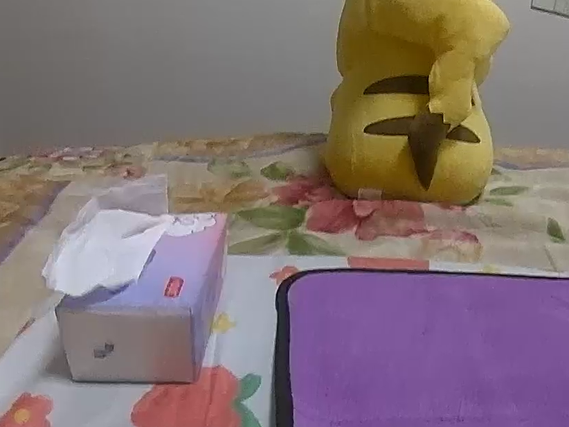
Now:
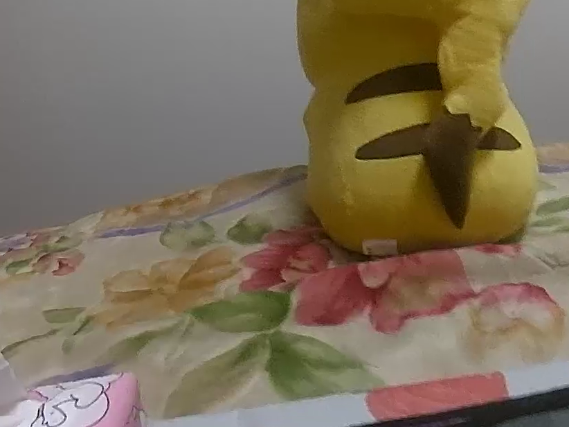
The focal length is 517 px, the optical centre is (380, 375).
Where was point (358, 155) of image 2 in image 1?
[365, 130]
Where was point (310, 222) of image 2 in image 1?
[322, 174]
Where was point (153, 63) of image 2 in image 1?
[202, 26]
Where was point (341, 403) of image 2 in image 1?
[332, 259]
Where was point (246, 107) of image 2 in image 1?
[276, 78]
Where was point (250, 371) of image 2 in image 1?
[276, 247]
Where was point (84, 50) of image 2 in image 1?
[144, 3]
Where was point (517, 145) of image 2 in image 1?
[477, 140]
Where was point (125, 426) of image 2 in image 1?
[223, 234]
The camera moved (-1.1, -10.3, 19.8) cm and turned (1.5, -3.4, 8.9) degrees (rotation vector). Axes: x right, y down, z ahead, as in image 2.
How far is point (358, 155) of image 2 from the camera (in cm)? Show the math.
In image 1: (365, 130)
Lens distortion: too large to triangulate
Estimated depth ≈ 42.3 cm
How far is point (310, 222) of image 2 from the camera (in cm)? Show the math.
In image 1: (322, 174)
Lens distortion: too large to triangulate
Estimated depth ≈ 54.1 cm
